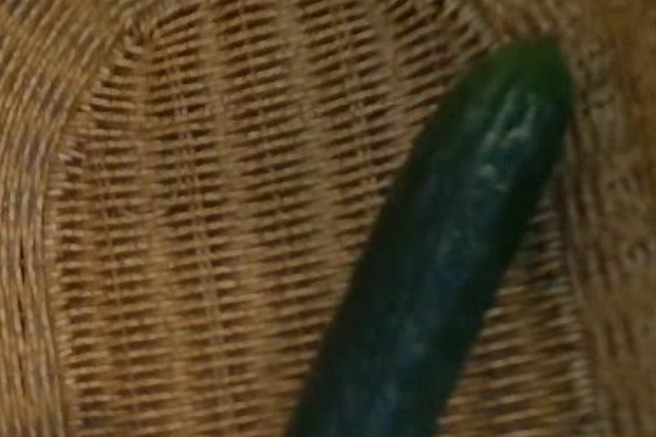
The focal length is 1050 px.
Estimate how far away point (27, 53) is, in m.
0.371
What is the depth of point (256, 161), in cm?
35.4
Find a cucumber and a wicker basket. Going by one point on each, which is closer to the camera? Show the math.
Cucumber: at (466, 194), depth ≈ 28.4 cm
Wicker basket: at (107, 168), depth ≈ 37.3 cm
Depths: 28.4 < 37.3
Closer to the camera: cucumber
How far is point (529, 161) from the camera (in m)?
0.284
